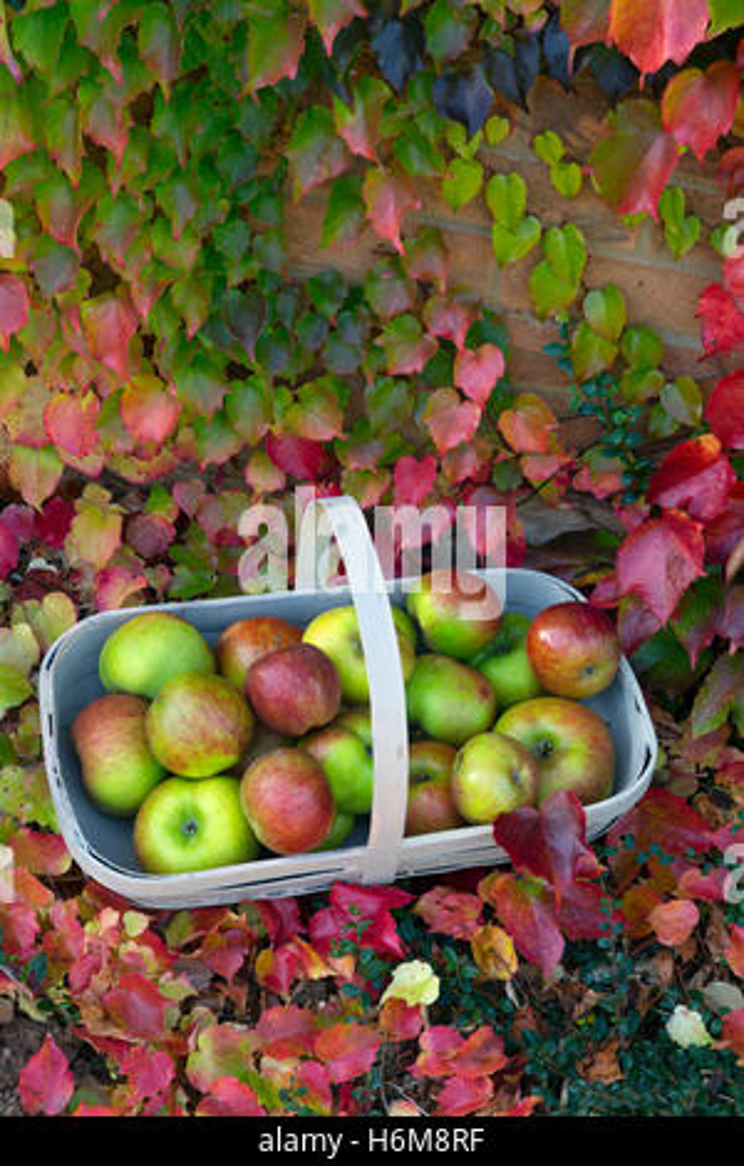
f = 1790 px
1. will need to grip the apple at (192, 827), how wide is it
0.072m.
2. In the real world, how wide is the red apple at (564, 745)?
0.088m.
